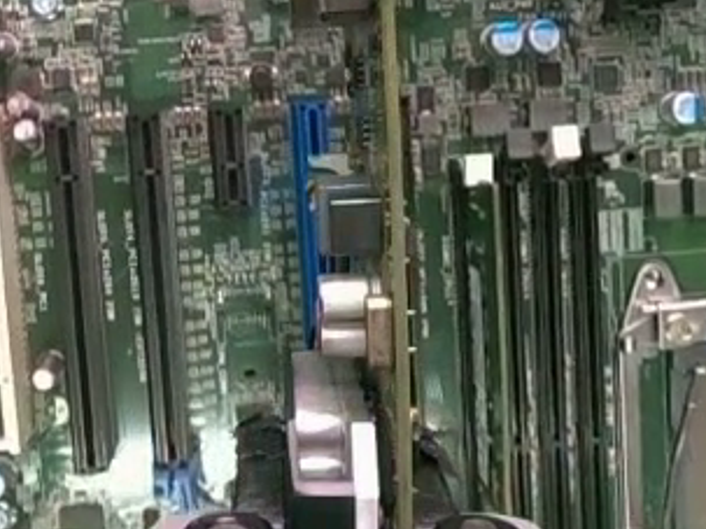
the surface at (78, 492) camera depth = 241mm.
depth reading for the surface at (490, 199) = 225mm.
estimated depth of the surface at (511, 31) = 225mm.
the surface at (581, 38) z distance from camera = 236mm.
